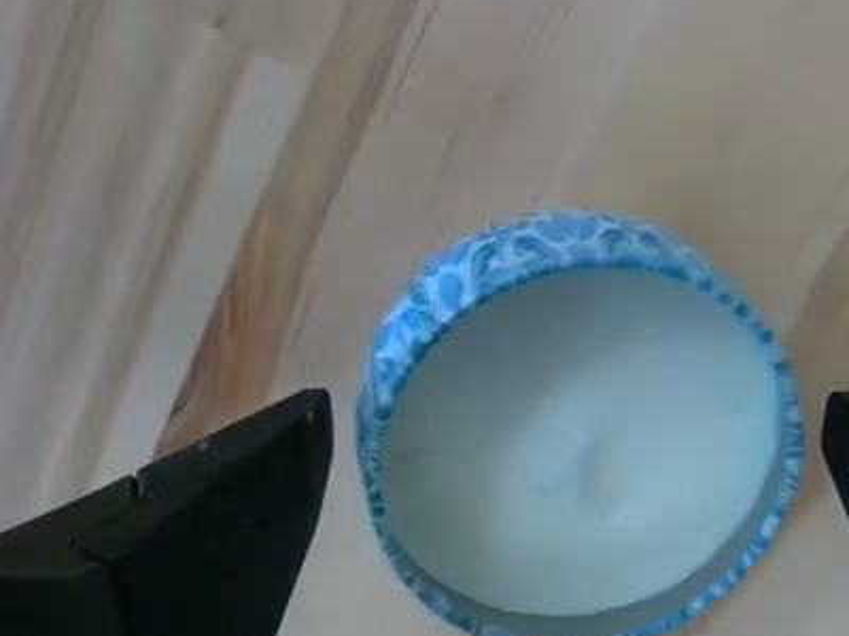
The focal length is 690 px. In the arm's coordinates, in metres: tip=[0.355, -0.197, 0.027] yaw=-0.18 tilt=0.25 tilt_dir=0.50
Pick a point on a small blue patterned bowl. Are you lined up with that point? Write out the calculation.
Small blue patterned bowl: at (578, 442)
Where the gripper would land: (577, 429)
Error right in the picture ≈ -0.001 m
Error up in the picture ≈ 0.000 m
Picture right, in the arm's axes = (cos(yaw), sin(yaw)) = (cos(-0.18), sin(-0.18)) = (0.984, -0.179)
Picture up, in the arm's axes = (-sin(yaw), cos(yaw)) = (0.179, 0.984)
Move = error right × picture right + error up × picture up = -0.001 × (0.984, -0.179) + 0.000 × (0.179, 0.984) = (-0.001, 0.000) m
Goal = tip + move = (0.355, -0.197) + (-0.001, 0.000) = (0.354, -0.197) m
Length of the move = √((-0.001)² + 0.000²) = 0.001 m
Lined up (within 0.02 m)? 0.001 < 0.02, so yes
